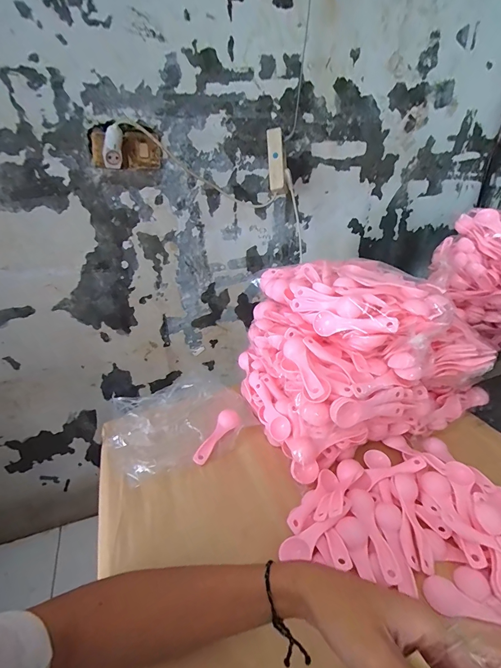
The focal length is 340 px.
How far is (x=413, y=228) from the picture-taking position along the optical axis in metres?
1.27

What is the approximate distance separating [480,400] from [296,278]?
15.30 inches

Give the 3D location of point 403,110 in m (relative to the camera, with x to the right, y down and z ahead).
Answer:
(0.489, -0.714, 1.076)

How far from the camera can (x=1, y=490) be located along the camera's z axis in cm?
123.6

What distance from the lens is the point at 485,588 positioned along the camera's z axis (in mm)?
352

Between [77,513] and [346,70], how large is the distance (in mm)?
1829

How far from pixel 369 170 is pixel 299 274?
29.74 inches

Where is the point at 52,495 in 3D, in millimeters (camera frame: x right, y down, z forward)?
(-761, 620, 1298)

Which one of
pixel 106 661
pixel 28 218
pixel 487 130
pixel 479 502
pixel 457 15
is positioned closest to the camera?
pixel 106 661

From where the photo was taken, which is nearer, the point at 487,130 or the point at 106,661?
the point at 106,661

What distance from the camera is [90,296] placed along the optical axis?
3.341ft

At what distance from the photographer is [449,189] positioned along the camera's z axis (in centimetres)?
126.0

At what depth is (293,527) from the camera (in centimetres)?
40.1

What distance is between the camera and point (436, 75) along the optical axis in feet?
3.53

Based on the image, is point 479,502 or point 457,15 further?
point 457,15

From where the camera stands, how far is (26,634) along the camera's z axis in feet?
0.92

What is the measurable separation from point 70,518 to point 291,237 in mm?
1395

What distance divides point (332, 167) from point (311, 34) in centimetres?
33.7

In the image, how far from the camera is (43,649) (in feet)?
0.91

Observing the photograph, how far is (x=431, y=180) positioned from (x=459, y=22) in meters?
0.44

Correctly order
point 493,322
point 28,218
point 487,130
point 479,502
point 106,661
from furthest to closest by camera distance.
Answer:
point 487,130 → point 28,218 → point 493,322 → point 479,502 → point 106,661

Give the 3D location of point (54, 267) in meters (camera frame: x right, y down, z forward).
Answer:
(-0.565, -0.191, 0.973)

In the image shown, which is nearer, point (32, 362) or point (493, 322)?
point (493, 322)
